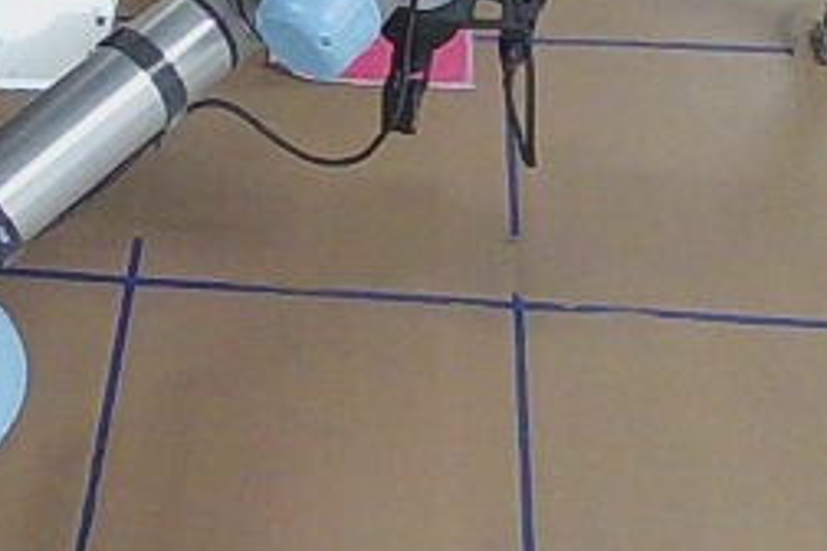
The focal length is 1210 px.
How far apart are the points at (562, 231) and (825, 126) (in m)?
0.359
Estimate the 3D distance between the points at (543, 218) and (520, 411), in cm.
24.6
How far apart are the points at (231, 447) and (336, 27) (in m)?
0.472
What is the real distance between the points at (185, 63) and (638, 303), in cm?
58.9
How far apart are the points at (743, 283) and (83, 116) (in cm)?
74.7
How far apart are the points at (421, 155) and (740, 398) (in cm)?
42.7
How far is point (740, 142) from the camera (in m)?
1.371
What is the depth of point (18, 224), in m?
0.829
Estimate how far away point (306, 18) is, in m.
0.796
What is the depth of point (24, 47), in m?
1.432
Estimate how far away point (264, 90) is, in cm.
141.3
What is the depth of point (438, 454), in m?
1.141
